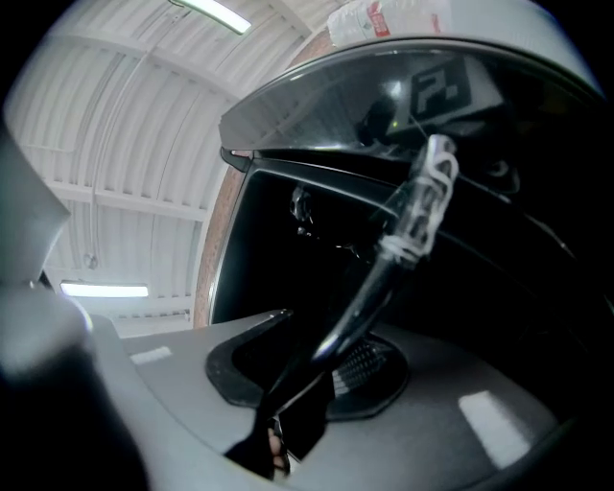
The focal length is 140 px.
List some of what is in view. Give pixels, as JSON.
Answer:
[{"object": "white clip", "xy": [427, 197]}]

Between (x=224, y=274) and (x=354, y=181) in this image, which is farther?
(x=224, y=274)

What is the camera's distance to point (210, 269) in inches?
49.67

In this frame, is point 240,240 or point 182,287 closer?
point 240,240

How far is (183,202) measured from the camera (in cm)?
145.1

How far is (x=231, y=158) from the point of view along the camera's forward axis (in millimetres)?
169

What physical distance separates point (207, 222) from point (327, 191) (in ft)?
5.849

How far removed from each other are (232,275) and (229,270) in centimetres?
1.1

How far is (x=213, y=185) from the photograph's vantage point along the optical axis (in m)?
1.624

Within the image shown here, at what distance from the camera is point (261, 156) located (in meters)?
0.162

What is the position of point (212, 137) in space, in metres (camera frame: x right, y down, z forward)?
(-1.131, -1.235, 1.315)

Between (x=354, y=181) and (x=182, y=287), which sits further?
(x=182, y=287)

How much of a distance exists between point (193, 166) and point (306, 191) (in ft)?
6.517

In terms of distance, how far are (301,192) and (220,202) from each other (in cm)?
143.1

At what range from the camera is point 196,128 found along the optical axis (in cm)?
113.7

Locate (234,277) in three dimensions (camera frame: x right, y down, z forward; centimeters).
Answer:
(-12.1, 6.0, 22.0)

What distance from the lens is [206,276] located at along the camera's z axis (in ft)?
4.361

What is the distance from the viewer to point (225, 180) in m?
1.248
